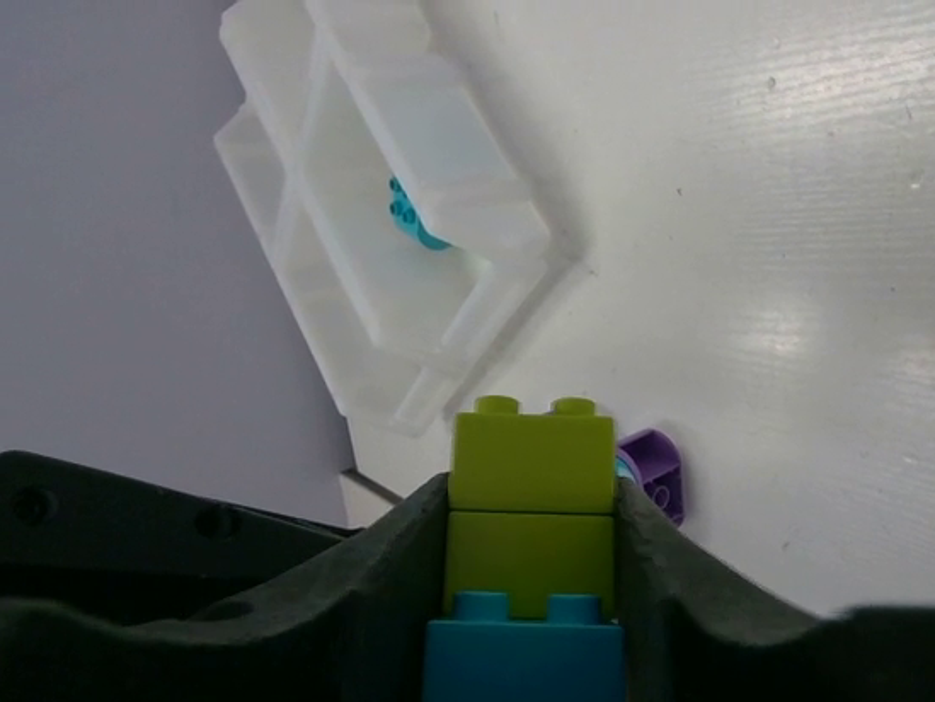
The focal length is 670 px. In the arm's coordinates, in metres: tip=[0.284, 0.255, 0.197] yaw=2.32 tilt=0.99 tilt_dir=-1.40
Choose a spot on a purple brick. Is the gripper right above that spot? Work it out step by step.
Purple brick: pixel (654, 472)
Spot straight below the gripper: (920, 338)
Error right in the picture ≈ -0.110 m
Error up in the picture ≈ -0.097 m
Picture right, in the arm's axes = (cos(yaw), sin(yaw)) = (cos(2.32), sin(2.32)) = (-0.681, 0.732)
Picture up, in the arm's axes = (-sin(yaw), cos(yaw)) = (-0.732, -0.681)
Move = error right × picture right + error up × picture up = -0.110 × (-0.681, 0.732) + (-0.097) × (-0.732, -0.681) = (0.146, -0.014) m
New position = tip + move = (0.284, 0.255) + (0.146, -0.014) = (0.430, 0.241) m
Length of the move = √(0.146² + (-0.014)²) = 0.147 m
Lined up (within 0.02 m)? 0.147 ≥ 0.02, so no
